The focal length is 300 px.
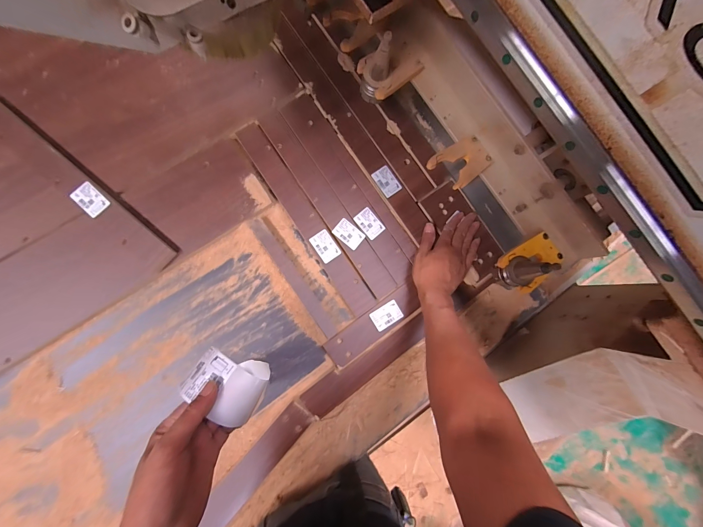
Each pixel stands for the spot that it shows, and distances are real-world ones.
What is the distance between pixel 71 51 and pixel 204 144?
0.992ft

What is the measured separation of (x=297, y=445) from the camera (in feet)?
1.898

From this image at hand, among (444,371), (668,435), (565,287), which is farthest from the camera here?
(668,435)

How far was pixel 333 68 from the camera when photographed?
0.629 m

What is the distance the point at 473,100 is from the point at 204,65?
20.80 inches

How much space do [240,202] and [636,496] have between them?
2.066 meters

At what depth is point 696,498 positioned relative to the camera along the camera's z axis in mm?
1367

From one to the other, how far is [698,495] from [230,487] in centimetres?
207.5

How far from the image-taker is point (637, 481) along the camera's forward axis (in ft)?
4.405

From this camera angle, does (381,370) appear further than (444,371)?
Yes

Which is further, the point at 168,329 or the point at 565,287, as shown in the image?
the point at 565,287

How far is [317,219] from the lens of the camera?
609 mm

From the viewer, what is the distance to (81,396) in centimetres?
54.8

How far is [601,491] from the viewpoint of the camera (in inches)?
54.32

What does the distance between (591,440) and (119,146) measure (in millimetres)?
2122

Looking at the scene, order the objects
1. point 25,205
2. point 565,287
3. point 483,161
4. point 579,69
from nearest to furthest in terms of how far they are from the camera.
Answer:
point 579,69
point 483,161
point 25,205
point 565,287

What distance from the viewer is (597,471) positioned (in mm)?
1375

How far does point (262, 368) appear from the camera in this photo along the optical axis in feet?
1.892

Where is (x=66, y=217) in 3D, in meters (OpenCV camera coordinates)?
(-0.526, -0.085, 0.546)

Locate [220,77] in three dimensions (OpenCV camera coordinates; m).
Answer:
(-0.268, -0.378, 0.604)

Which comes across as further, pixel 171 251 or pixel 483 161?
pixel 171 251

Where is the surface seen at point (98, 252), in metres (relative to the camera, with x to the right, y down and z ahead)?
(-0.473, -0.019, 0.553)

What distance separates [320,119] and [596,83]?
46.6 centimetres
